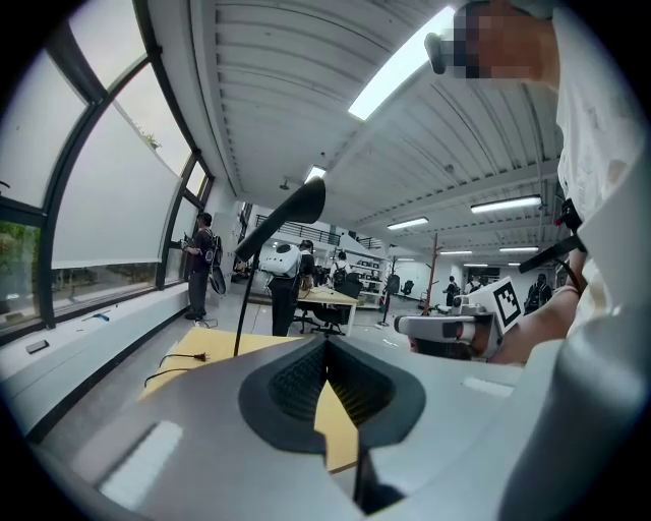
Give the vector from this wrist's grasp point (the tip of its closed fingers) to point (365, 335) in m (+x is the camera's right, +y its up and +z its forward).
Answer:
(0.798, -1.453, 2.767)

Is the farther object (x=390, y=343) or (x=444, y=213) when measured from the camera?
(x=444, y=213)

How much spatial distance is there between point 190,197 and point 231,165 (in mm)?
1013

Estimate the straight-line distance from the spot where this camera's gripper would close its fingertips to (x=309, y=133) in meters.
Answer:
2.440

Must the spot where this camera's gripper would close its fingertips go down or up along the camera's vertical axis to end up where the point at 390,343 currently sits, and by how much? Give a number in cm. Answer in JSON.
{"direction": "down", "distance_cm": 153.0}

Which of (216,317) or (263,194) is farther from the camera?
(263,194)

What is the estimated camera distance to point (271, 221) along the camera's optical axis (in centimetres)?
37.5

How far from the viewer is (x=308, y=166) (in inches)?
98.73

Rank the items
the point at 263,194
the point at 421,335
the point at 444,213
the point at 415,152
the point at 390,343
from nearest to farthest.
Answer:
the point at 421,335, the point at 415,152, the point at 390,343, the point at 444,213, the point at 263,194

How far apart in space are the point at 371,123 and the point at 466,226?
3.989m

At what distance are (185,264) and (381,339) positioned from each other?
4.046 metres

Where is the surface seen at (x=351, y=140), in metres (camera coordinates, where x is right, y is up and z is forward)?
(0.342, 1.604, 1.734)

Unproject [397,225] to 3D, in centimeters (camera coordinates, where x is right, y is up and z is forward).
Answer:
(188.4, 93.9, 379.0)

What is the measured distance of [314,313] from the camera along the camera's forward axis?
7.564ft

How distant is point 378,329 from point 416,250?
2.928m

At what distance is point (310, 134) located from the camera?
1766mm

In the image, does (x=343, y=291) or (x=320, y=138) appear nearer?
(x=320, y=138)

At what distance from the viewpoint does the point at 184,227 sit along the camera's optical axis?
204.6cm

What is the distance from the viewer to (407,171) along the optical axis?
7.055 feet

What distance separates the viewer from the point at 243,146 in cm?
202.8

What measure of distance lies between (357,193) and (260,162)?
6.947 feet

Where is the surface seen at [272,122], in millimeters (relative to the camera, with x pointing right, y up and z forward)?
(-710, 1834, 1565)

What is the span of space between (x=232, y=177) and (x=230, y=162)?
50.5 centimetres

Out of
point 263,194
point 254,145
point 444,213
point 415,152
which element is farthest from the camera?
point 263,194

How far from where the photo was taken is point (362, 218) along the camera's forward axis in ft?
15.100

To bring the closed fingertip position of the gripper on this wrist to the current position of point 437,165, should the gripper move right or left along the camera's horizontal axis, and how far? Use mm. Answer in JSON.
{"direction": "right", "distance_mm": 1677}

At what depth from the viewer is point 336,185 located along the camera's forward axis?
10.162ft
